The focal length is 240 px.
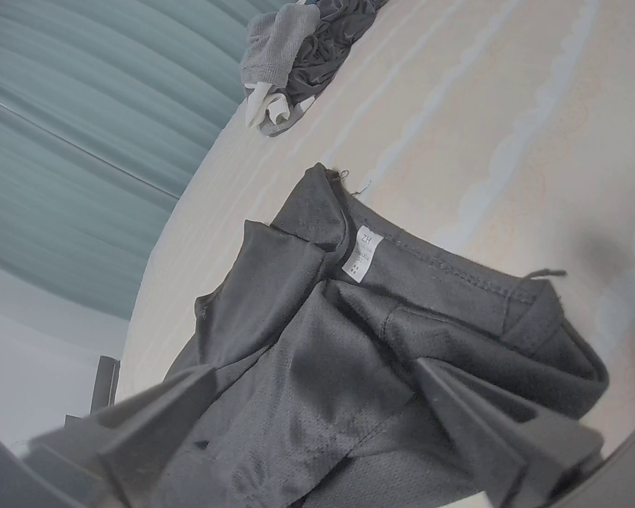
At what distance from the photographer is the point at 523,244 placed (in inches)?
3.18

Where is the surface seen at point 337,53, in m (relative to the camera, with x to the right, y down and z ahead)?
(0.034, -0.303, 0.293)

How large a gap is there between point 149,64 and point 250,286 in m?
1.603

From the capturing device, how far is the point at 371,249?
138 mm

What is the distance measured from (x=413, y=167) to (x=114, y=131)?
178.2 cm

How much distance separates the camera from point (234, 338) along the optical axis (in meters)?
0.192

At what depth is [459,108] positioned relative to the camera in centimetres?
12.7

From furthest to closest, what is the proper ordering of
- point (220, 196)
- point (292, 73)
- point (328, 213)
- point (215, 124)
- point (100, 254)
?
point (100, 254) > point (215, 124) > point (220, 196) > point (292, 73) > point (328, 213)

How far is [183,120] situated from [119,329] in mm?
2179

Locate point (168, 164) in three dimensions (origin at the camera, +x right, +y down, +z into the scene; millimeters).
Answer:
(-1000, -595, 1367)

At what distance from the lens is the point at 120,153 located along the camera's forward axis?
118.1 cm

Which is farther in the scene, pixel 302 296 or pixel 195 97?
pixel 195 97

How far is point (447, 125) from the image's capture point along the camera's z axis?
131mm

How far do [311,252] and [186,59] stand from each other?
1592mm

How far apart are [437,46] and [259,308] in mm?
290

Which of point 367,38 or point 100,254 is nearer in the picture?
point 367,38

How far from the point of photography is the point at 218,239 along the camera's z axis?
362 millimetres

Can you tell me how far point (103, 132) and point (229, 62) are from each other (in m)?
0.917

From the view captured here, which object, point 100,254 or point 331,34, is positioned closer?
point 331,34

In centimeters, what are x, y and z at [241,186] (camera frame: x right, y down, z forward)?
(-13.0, -11.5, 38.4)

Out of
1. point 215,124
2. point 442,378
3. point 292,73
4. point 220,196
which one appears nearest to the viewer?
point 442,378

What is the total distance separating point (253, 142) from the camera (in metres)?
0.454

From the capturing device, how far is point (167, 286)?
0.548 metres
